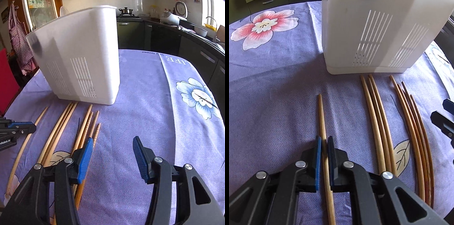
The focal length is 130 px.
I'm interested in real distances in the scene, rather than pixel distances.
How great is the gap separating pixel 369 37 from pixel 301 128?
0.381 feet

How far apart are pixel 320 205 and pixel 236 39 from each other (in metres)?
0.328

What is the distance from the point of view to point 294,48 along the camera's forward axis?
166mm

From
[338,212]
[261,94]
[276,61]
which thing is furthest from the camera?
[276,61]

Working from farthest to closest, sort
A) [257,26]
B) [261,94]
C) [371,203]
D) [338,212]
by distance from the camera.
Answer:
[257,26], [261,94], [338,212], [371,203]

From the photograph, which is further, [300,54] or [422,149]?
[300,54]

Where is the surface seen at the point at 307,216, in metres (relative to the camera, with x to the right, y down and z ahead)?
(-0.031, 0.111, 0.096)

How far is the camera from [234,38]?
6.40 inches

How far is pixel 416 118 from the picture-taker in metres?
0.154

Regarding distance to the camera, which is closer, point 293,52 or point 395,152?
point 395,152

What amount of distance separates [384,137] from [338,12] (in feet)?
0.432

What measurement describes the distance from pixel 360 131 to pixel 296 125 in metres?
0.071

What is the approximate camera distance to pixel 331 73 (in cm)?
15.4

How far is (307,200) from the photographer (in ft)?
0.337

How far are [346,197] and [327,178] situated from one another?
3.2 cm

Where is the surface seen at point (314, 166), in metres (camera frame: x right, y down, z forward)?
(-0.017, 0.036, 0.077)

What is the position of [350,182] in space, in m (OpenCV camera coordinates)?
(0.007, 0.043, 0.070)

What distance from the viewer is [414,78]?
184 mm

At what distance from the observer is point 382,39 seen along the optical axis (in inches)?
4.19

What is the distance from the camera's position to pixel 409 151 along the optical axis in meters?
0.140

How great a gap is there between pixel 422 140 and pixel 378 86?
0.098 meters

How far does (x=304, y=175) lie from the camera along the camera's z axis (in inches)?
2.78
